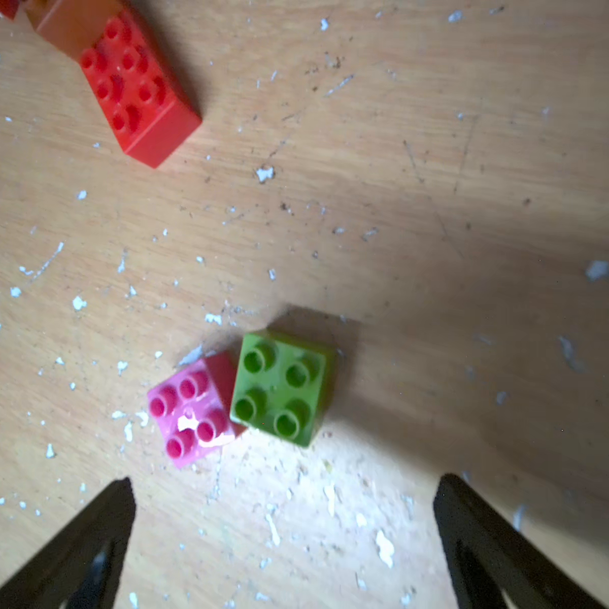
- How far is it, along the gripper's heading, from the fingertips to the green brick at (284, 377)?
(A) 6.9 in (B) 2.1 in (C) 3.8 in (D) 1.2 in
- (D) 1.2 in
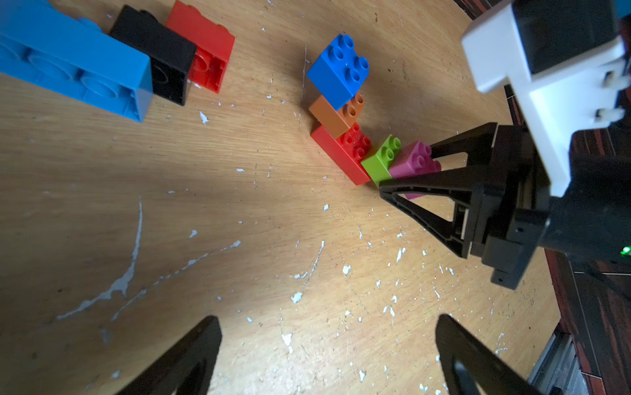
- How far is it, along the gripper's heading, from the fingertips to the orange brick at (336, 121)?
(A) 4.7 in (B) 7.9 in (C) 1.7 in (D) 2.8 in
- (A) 4.7 in
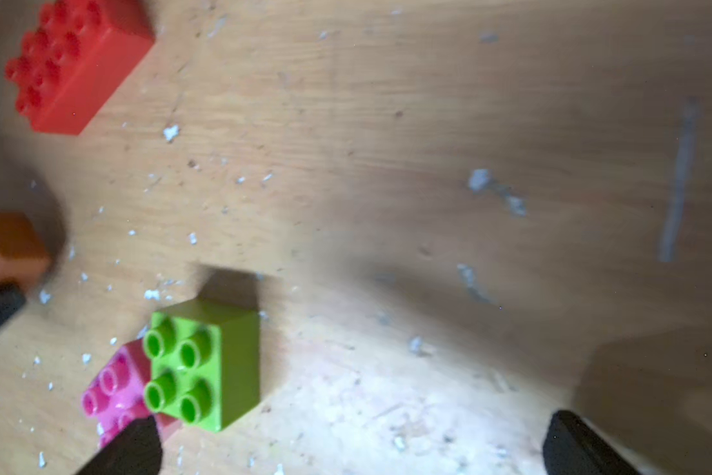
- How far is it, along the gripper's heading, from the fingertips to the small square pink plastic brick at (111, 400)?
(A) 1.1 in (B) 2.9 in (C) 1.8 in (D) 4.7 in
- (C) 1.8 in
